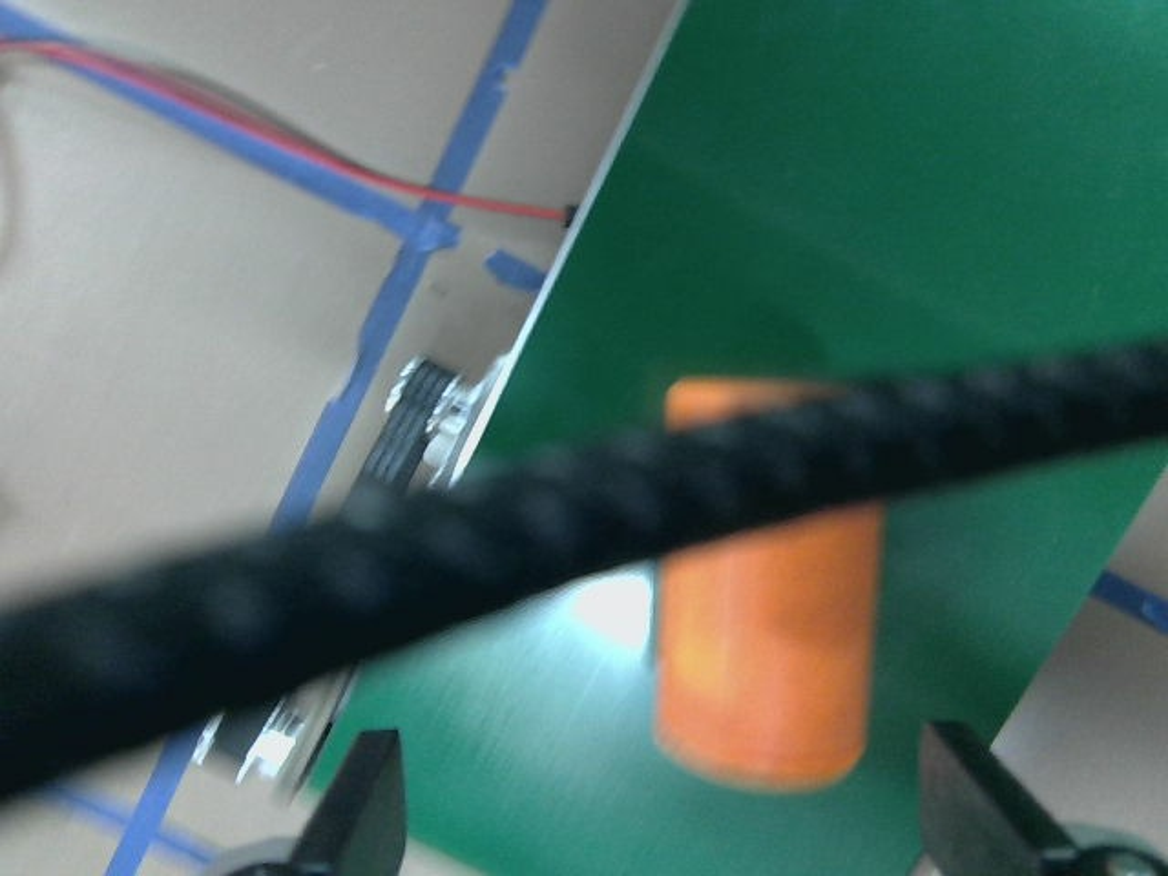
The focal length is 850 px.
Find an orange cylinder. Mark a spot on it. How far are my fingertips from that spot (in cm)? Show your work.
Where the fingertips would meet: pixel (654, 745), depth ~ 16.0 cm
Orange cylinder: pixel (763, 610), depth ~ 17.8 cm
Forward = object depth - fingertip depth = 17.8 - 16.0 = 1.8 cm
Right of the fingertips ~ 2.4 cm
Down from the fingertips ~ -2.2 cm
Distance = sqrt(forward**2 + right**2 + down**2) = sqrt(1.8**2 + 2.4**2 + (-2.2)**2) = 3.7 cm
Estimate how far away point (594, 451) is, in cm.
18.9
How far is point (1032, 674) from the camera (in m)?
0.208
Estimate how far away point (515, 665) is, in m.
0.212
